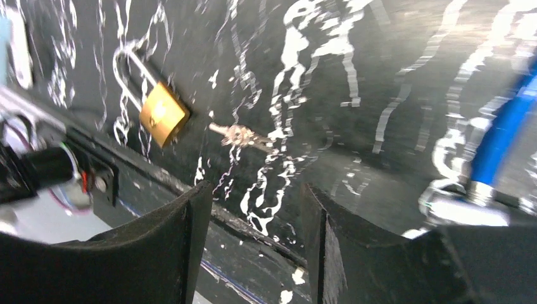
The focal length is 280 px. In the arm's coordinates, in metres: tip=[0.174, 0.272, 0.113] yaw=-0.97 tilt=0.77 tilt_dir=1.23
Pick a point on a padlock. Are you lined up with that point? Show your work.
Padlock: pixel (164, 113)
Spot straight below the gripper: (316, 147)
Error right in the image ~ -0.159 m
Error up in the image ~ 0.021 m
Image right, in the arm's axes = (cos(yaw), sin(yaw)) = (cos(-0.97), sin(-0.97)) = (0.565, -0.825)
Image up, in the arm's axes = (-sin(yaw), cos(yaw)) = (0.825, 0.565)
Move = error right * image right + error up * image up = -0.159 * (0.565, -0.825) + 0.021 * (0.825, 0.565) = (-0.073, 0.143) m
Target = tip + move = (0.174, 0.272) + (-0.073, 0.143) = (0.101, 0.415) m
Distance to move = sqrt((-0.073)**2 + 0.143**2) = 0.161 m
Lined up (within 0.02 m)? 0.161 >= 0.02, so no
